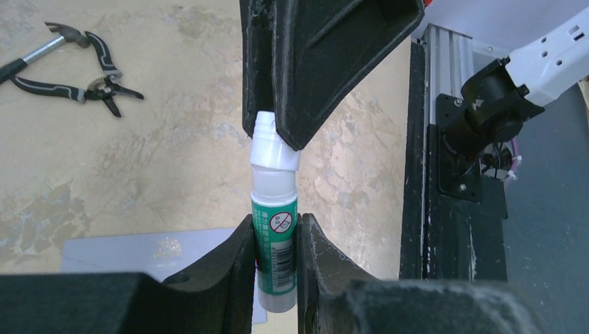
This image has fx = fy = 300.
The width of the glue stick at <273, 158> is two centimetres.
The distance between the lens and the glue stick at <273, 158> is eleven centimetres.
